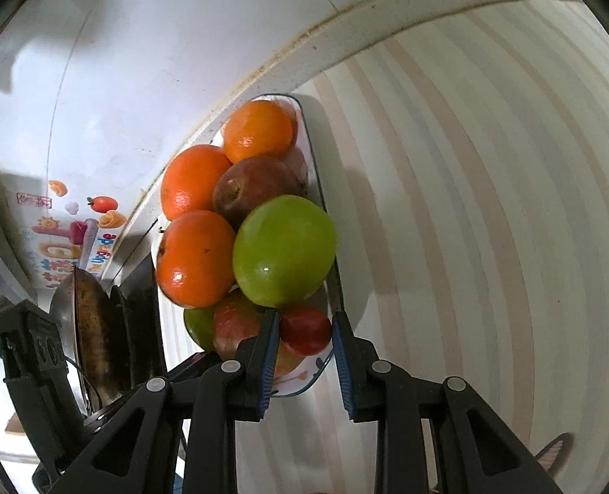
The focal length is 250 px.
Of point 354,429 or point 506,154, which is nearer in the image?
point 506,154

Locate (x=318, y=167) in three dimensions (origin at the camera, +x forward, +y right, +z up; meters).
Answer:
(0.201, 0.012, 0.066)

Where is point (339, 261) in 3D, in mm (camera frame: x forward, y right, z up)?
(180, 25, -10)

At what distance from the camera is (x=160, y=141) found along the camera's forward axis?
0.263 meters

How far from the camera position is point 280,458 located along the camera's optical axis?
187mm

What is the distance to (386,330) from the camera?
15.2 cm

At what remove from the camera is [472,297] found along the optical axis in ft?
0.402

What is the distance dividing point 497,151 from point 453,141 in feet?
0.104

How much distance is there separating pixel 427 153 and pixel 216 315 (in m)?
0.175

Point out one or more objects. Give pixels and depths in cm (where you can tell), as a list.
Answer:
- green apple (284,250): 11.6 cm
- plate (327,356)
- metal pan (90,336)

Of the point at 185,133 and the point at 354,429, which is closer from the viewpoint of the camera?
the point at 354,429

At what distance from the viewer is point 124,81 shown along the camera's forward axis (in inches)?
6.34

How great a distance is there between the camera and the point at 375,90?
175 mm

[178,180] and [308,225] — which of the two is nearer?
[308,225]

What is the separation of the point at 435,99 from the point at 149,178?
1.246 ft

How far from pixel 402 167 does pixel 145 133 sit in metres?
0.290

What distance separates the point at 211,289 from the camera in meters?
0.136

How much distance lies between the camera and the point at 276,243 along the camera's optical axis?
116 mm
